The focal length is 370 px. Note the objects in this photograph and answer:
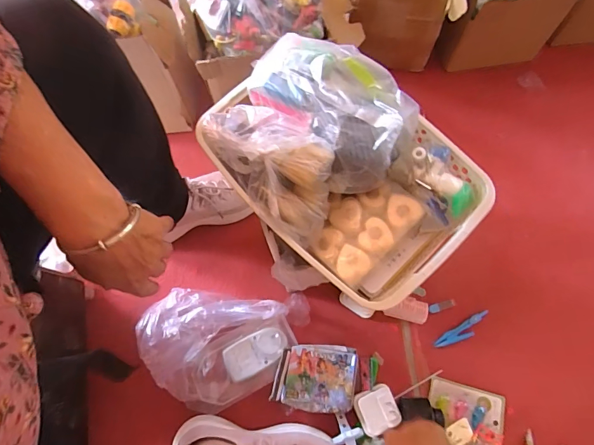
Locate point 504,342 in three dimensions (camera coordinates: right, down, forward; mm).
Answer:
(362, 210, 650)

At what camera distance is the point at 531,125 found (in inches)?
31.24

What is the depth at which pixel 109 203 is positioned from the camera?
270mm

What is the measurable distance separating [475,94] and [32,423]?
87.9 cm

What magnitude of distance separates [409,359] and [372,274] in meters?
0.305

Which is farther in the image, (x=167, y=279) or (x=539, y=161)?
(x=539, y=161)

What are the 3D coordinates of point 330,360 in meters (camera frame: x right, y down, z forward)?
(0.053, 0.220, 0.592)

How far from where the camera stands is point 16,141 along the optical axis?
0.242 metres

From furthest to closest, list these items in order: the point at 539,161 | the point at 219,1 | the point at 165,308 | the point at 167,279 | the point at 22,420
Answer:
the point at 539,161 → the point at 167,279 → the point at 165,308 → the point at 219,1 → the point at 22,420

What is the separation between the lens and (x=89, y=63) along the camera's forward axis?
0.398 metres

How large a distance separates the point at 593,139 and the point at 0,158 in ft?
3.254

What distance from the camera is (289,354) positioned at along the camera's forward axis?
57.5 cm

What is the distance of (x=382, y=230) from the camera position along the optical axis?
391mm

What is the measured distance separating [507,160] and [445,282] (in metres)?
0.303

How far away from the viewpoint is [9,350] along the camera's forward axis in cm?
23.4

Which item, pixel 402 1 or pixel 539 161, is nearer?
pixel 402 1

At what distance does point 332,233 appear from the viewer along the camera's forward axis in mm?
407

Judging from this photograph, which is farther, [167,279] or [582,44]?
[582,44]

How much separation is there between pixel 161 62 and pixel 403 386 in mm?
672

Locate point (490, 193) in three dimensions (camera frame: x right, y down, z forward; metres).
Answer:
(0.195, -0.029, 0.375)

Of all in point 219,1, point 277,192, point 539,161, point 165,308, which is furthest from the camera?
point 539,161

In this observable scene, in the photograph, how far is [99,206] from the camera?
26.6cm

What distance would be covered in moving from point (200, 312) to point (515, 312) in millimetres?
555
